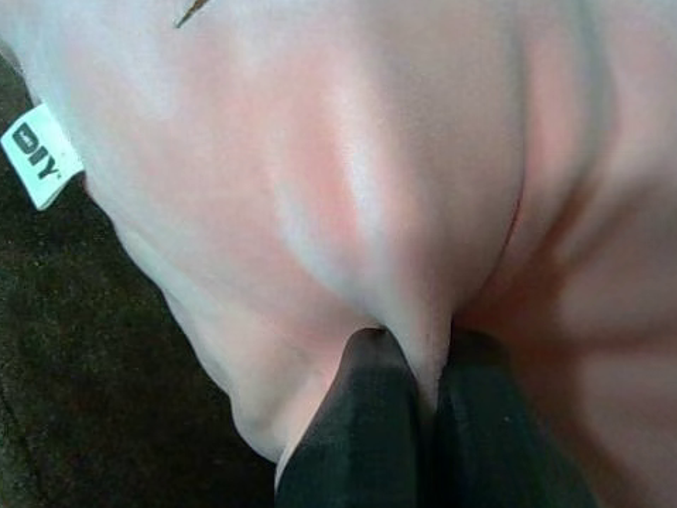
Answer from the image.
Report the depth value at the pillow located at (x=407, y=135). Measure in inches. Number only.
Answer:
3.2
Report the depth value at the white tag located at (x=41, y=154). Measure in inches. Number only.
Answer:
5.3
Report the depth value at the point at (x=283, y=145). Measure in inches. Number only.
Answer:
3.5
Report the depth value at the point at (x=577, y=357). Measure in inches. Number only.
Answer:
4.0
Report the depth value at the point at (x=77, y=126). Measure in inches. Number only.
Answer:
4.9
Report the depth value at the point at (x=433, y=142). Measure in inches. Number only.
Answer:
3.2
